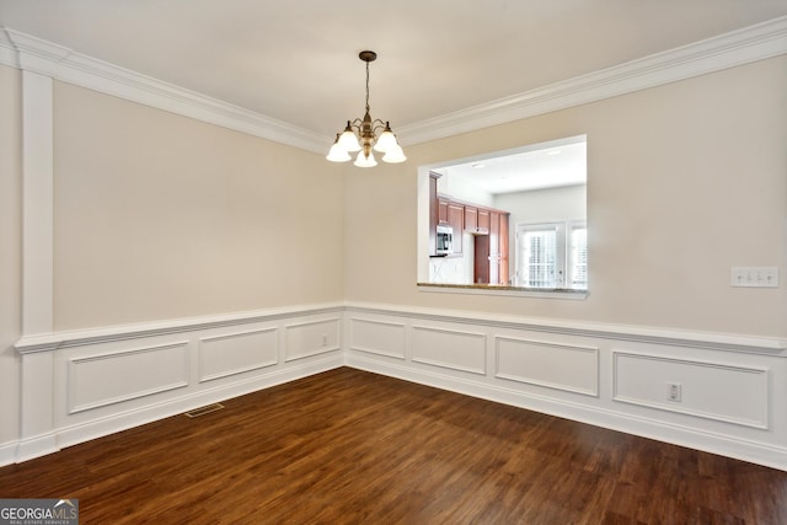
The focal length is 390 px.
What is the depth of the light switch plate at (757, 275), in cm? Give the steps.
Opposite edges: (730, 277), (778, 277)
Physical size ≈ 32.2 cm
Size in pixels = 778 − 730 = 48 px
Distance from the camera = focal length × physical size / size in pixels = 390 × 32.2 / 48 = 261.6 cm
